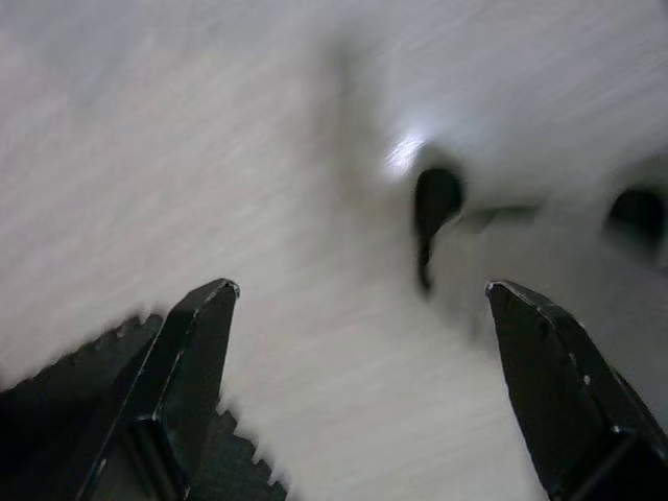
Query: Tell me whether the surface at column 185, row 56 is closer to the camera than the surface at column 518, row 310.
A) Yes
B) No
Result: B)
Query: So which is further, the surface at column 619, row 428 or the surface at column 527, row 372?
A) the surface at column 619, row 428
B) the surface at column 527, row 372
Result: B)
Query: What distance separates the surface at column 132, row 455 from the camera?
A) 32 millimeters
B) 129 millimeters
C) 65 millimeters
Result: C)
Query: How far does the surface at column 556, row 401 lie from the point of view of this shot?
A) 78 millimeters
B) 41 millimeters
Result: A)
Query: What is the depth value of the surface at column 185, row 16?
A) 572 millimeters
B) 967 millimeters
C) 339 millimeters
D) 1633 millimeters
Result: A)
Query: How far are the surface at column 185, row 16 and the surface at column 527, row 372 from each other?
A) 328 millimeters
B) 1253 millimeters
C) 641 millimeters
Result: C)
